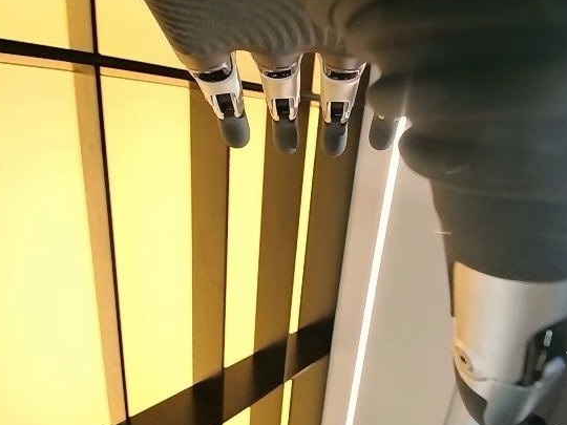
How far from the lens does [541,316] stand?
0.191 feet

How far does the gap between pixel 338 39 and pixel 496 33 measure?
30 millimetres

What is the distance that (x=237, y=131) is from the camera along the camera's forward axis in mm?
179

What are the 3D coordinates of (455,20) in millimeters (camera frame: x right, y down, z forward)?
(23, -26, 44)

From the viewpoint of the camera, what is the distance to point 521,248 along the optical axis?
0.180 ft

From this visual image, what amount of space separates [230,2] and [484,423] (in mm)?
115

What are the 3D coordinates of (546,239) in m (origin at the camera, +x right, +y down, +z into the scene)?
(0.044, 0.005, 0.053)

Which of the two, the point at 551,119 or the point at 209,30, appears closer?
the point at 551,119

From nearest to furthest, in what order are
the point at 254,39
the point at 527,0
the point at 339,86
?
the point at 527,0
the point at 254,39
the point at 339,86

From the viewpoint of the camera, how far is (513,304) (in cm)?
5.9

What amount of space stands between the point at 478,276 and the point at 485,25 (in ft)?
0.141

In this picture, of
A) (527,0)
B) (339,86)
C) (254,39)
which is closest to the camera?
(527,0)

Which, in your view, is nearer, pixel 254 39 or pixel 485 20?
pixel 485 20

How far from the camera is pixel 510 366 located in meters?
0.065

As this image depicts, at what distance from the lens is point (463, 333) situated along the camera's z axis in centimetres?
7.0

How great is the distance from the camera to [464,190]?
0.056m

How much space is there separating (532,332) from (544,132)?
1.51 inches

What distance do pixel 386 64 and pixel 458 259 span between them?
0.040 metres

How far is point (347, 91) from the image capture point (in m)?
0.158

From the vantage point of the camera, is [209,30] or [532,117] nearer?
[532,117]

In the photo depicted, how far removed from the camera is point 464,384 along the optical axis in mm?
74

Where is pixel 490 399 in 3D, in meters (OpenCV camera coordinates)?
(0.046, 0.041, 0.069)

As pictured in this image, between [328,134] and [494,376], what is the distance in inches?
6.02
